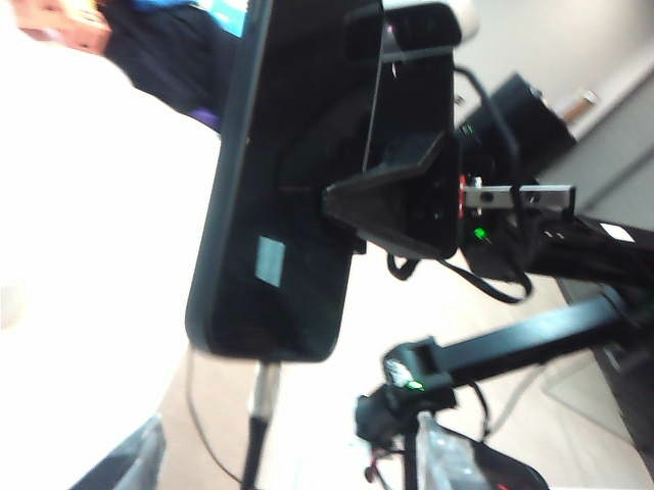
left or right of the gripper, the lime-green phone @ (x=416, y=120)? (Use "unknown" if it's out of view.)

unknown

At which pixel can you see the phone, and how far away, in millimeters? (Use "unknown" if it's out of view.)

(x=276, y=153), 157 mm

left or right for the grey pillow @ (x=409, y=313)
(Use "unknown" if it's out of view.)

unknown

